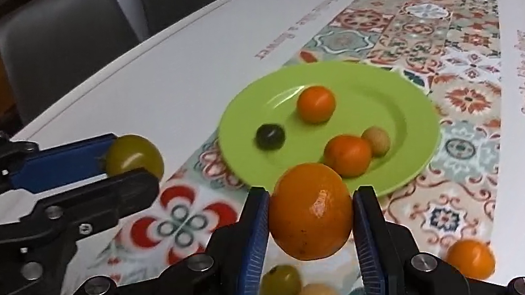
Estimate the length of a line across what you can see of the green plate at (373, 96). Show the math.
Actual size: about 21.6 cm
Edges: (220, 123), (438, 131)
Size in pixels = sqrt((438 - 220)^2 + (131 - 123)^2) = 218 px
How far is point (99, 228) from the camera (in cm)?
9.9
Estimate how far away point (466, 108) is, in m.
0.376
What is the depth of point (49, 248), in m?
0.075
